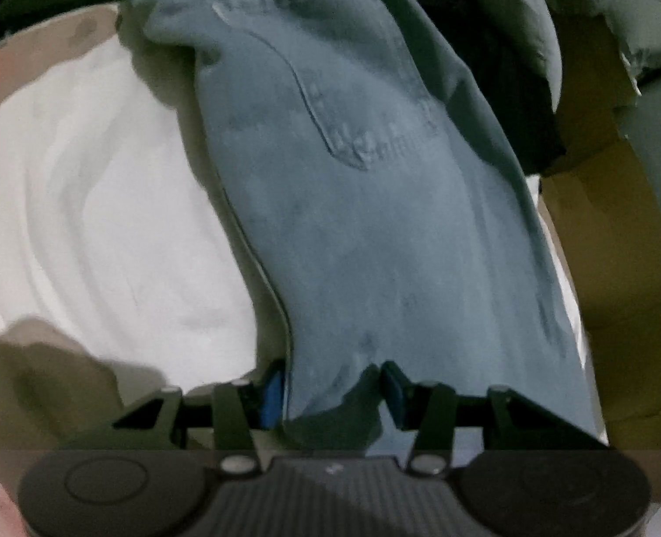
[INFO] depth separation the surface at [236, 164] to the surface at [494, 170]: 5 inches
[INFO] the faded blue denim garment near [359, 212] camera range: 7 inches
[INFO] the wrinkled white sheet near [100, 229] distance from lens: 5 inches
